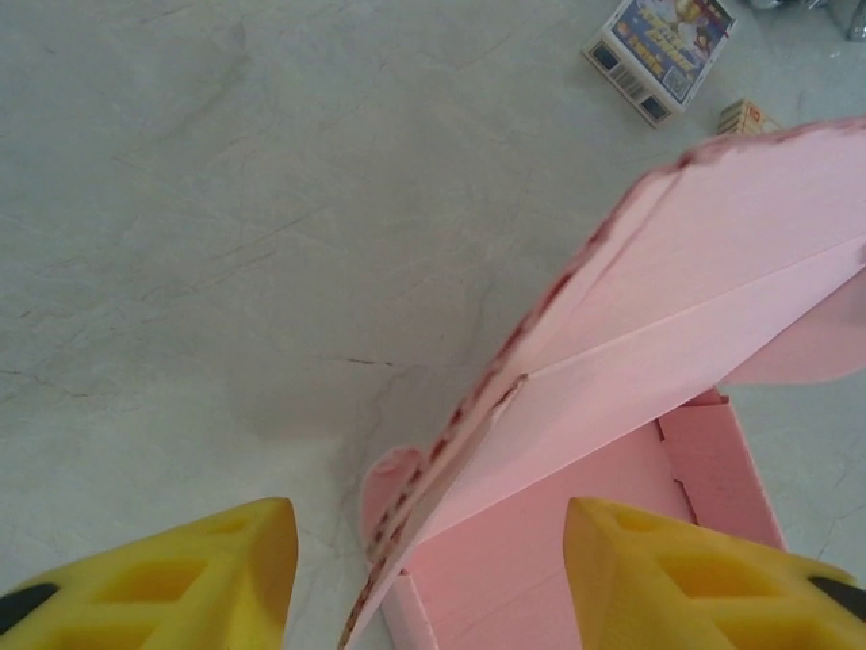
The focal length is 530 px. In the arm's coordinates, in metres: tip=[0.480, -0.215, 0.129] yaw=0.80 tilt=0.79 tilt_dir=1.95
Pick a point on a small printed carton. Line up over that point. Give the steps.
Small printed carton: at (661, 54)
Going straight down, the gripper lands at: (315, 496)
Error right in the picture ≈ 0.162 m
Error up in the picture ≈ 0.212 m
Picture right, in the arm's axes = (cos(yaw), sin(yaw)) = (cos(0.80), sin(0.80)) = (0.697, 0.717)
Picture up, in the arm's axes = (-sin(yaw), cos(yaw)) = (-0.717, 0.697)
Move = error right × picture right + error up × picture up = 0.162 × (0.697, 0.717) + 0.212 × (-0.717, 0.697) = (-0.039, 0.264) m
Target = tip + move = (0.480, -0.215) + (-0.039, 0.264) = (0.441, 0.049) m
Length of the move = √((-0.039)² + 0.264²) = 0.267 m
Lined up before the move (within 0.02 m)? 0.267 ≥ 0.02, so no
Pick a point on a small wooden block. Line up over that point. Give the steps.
Small wooden block: at (748, 118)
Going straight down, the gripper lands at: (315, 496)
Error right in the picture ≈ 0.229 m
Error up in the picture ≈ 0.196 m
Picture right, in the arm's axes = (cos(yaw), sin(yaw)) = (cos(0.80), sin(0.80)) = (0.697, 0.717)
Picture up, in the arm's axes = (-sin(yaw), cos(yaw)) = (-0.717, 0.697)
Move = error right × picture right + error up × picture up = 0.229 × (0.697, 0.717) + 0.196 × (-0.717, 0.697) = (0.019, 0.301) m
Target = tip + move = (0.480, -0.215) + (0.019, 0.301) = (0.499, 0.086) m
Length of the move = √(0.019² + 0.301²) = 0.302 m
Lined up before the move (within 0.02 m)? 0.302 ≥ 0.02, so no
